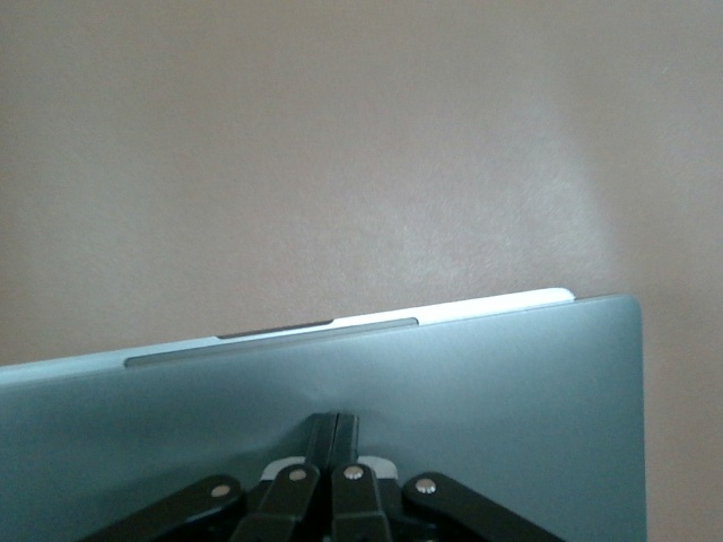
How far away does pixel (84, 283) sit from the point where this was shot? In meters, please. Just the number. 0.197
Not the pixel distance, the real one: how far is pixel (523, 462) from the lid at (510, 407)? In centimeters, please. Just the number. 2.5
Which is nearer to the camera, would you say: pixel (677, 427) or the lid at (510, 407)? lid at (510, 407)
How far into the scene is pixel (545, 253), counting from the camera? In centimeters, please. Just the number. 22.6
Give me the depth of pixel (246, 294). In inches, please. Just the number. 8.1
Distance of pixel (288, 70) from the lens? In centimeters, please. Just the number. 21.9
